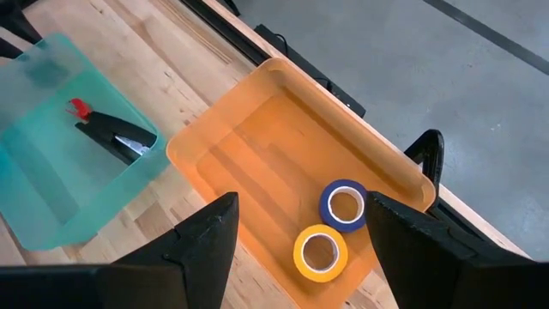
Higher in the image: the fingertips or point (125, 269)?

the fingertips

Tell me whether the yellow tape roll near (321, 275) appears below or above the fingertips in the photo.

below

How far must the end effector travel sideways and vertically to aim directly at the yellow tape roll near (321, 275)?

3.5 cm right, 17.4 cm down

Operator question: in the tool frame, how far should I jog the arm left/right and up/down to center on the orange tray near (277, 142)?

1.4 cm left, 6.4 cm down

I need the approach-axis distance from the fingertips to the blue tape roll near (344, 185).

20.9 cm

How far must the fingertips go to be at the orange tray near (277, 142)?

28.1 cm

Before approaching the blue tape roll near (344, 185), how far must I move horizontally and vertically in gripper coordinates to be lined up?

6.8 cm right, 9.9 cm down

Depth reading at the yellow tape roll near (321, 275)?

30.3 cm

